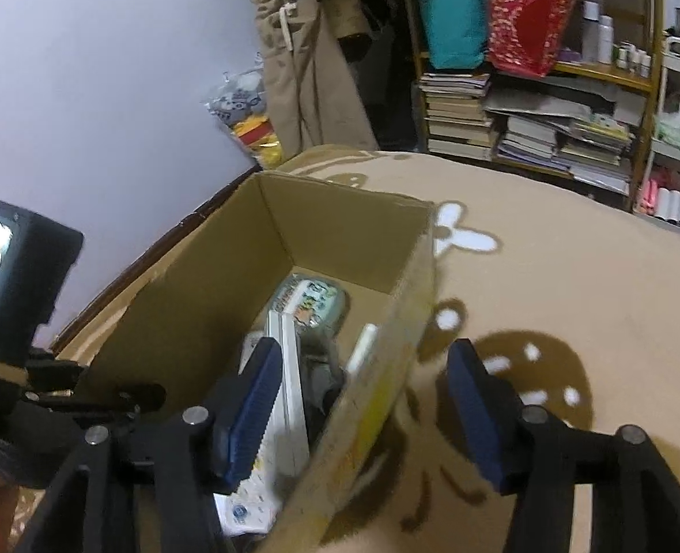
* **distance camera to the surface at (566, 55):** 64 cm
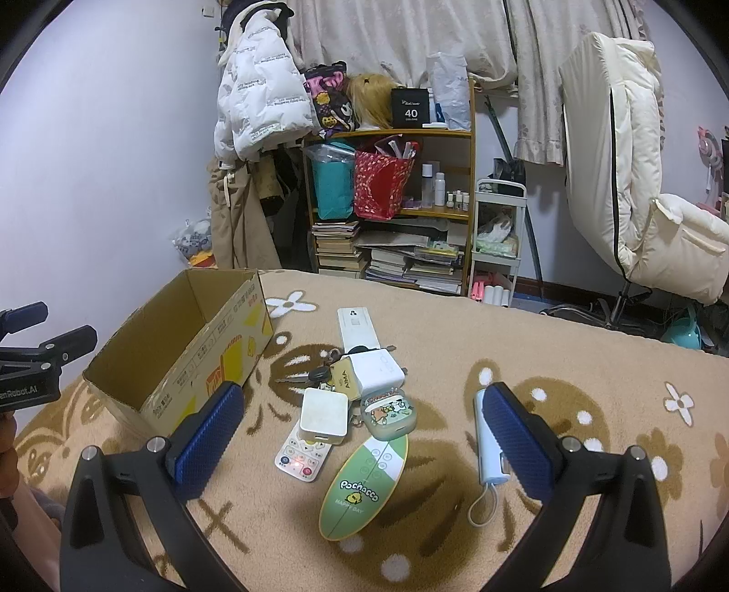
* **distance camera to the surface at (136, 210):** 89 cm
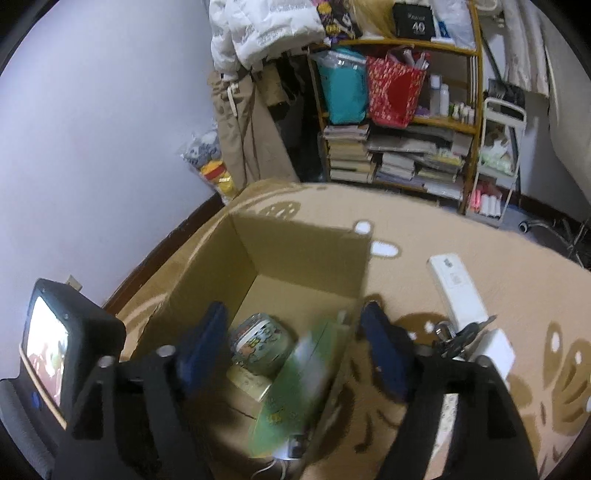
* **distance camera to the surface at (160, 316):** 15 cm
